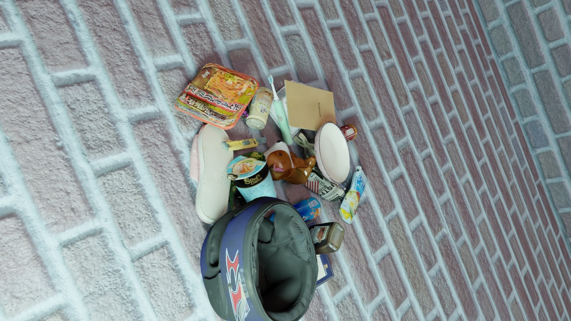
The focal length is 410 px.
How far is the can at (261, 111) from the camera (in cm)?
118.6
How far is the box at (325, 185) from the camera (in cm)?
129.8
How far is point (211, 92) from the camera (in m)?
1.019
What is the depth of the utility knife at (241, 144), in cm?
113.2
